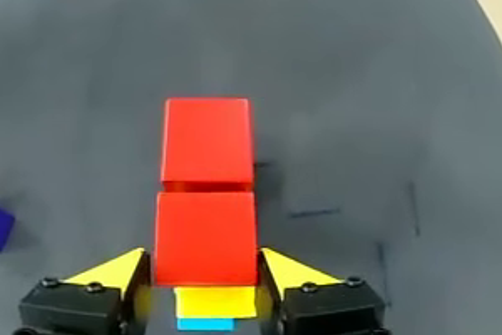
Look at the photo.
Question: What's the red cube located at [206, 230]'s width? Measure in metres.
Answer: 0.028 m

